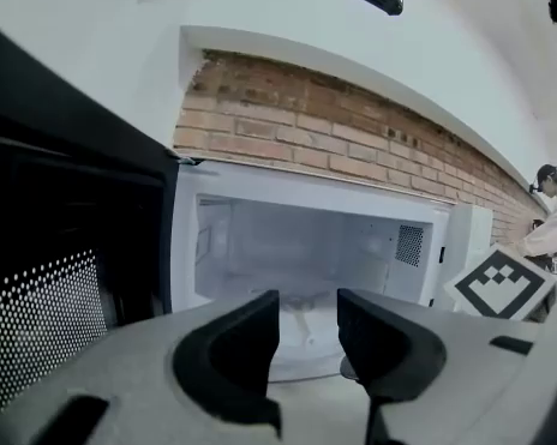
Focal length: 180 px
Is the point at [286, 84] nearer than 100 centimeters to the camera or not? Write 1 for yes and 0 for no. 1
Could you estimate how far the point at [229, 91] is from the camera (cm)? 46.8 centimeters from the camera.
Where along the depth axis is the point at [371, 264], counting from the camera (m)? Estimated at 0.315 meters.
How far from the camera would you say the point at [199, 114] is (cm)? The point at [199, 114] sits about 46.5 centimeters away.
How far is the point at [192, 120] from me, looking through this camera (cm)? Around 46.4 centimeters.
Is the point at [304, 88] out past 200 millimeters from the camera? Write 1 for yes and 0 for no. 1
